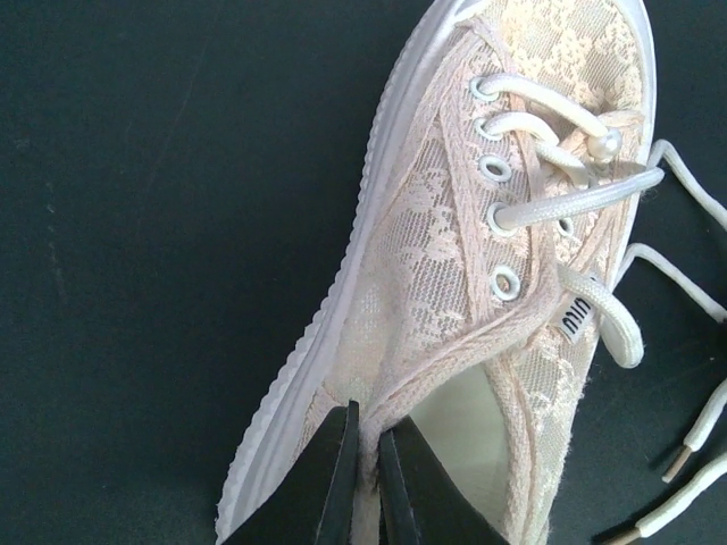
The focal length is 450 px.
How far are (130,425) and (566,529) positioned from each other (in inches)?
6.12

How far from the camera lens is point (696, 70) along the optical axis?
0.753 ft

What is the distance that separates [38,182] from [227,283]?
67 millimetres

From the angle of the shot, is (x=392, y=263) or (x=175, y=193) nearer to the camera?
(x=392, y=263)

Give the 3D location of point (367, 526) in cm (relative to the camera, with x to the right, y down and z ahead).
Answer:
(0.0, 4.6, 8.1)

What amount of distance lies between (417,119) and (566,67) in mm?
74

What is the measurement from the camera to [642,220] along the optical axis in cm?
20.0

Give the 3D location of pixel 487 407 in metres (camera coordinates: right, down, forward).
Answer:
(0.030, 0.032, 0.108)

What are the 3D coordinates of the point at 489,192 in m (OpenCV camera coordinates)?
(0.031, -0.021, 0.112)

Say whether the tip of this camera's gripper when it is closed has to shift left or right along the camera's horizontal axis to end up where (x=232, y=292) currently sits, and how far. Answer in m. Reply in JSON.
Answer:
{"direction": "left", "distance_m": 0.045}

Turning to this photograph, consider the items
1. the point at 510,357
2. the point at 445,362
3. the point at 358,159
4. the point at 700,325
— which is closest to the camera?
the point at 445,362

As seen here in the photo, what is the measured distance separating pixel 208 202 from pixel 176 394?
64 millimetres

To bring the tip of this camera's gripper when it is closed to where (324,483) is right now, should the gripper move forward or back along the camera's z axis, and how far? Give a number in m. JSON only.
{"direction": "back", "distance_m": 0.036}

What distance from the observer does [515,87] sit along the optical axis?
126mm

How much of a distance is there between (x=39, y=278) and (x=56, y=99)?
60 millimetres

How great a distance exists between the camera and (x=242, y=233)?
0.502ft

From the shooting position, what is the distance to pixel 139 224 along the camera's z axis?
14.5 centimetres

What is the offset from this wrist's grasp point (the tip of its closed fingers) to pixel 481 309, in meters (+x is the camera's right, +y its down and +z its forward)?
(0.025, -0.026, 0.003)

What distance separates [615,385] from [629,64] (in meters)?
0.122

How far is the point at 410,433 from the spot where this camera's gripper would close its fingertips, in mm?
23

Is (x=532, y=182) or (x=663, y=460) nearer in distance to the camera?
(x=532, y=182)

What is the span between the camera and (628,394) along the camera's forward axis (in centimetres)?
18.0

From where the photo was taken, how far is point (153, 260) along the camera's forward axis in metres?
0.144

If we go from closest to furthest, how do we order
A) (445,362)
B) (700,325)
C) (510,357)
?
(445,362) → (510,357) → (700,325)

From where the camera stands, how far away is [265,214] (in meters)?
0.156

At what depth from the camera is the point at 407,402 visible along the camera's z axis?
0.086 metres

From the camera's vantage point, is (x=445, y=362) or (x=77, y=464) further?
(x=77, y=464)
